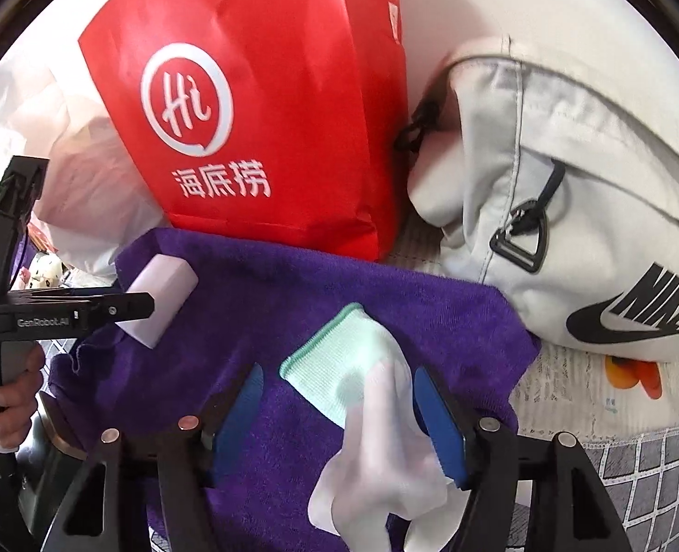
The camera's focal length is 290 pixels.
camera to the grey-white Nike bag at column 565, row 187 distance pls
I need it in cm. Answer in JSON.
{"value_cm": 10.5}
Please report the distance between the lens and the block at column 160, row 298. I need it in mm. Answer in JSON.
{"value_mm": 204}
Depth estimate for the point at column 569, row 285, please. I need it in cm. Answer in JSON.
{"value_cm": 12.3}
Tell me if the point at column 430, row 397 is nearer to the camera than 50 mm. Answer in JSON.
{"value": false}
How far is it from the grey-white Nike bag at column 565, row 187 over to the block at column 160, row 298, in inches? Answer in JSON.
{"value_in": 11.3}
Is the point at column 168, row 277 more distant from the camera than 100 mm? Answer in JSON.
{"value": true}
